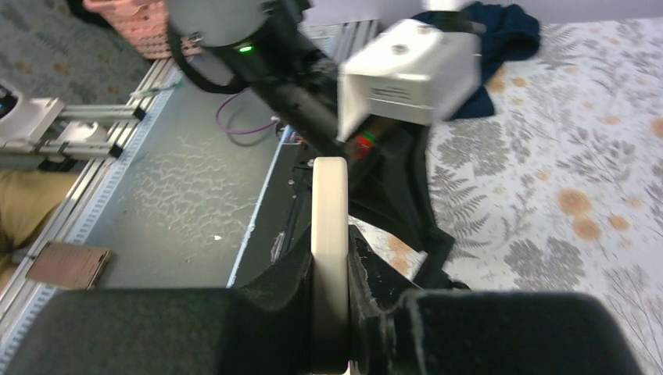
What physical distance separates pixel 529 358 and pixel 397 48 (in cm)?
13.8

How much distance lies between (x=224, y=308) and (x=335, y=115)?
193 millimetres

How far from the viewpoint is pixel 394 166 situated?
0.200 metres

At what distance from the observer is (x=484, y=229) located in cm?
47.0

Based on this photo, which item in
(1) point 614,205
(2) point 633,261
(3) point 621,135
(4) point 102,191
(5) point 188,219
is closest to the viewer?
(2) point 633,261

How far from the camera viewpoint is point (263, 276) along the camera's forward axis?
89 mm

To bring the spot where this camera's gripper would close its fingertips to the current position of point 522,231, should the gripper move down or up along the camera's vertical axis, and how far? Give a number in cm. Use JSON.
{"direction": "down", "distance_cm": 3.6}

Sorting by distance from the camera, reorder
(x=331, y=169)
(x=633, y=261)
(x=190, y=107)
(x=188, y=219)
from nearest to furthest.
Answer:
1. (x=331, y=169)
2. (x=633, y=261)
3. (x=188, y=219)
4. (x=190, y=107)

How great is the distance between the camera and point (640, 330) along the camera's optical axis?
1.225 feet

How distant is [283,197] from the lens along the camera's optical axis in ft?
1.885

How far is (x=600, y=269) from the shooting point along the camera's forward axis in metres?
0.412

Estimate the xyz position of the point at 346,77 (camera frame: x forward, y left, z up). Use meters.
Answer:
(0.155, -0.006, 0.052)

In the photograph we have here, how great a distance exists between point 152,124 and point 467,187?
2.233 feet

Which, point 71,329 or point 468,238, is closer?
point 71,329

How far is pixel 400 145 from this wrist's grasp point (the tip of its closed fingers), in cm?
7.2

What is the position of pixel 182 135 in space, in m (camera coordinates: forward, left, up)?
(0.718, 0.324, 0.119)

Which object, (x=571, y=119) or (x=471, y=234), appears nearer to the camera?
(x=471, y=234)

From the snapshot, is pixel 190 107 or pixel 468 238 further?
pixel 190 107

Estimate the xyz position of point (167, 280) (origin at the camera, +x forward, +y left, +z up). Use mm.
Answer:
(549, 273, -146)

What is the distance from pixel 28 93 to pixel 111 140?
1352 mm

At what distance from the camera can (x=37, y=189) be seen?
0.780m

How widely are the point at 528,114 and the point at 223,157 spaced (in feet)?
1.782

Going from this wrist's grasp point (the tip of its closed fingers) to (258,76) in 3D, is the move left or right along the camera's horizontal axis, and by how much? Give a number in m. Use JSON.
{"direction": "left", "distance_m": 0.045}

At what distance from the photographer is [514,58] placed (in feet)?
1.965

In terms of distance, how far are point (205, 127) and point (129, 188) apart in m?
0.195

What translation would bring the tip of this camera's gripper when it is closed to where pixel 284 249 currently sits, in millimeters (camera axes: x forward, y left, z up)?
(376, 76, -72)

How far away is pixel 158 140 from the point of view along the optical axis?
73.1 cm
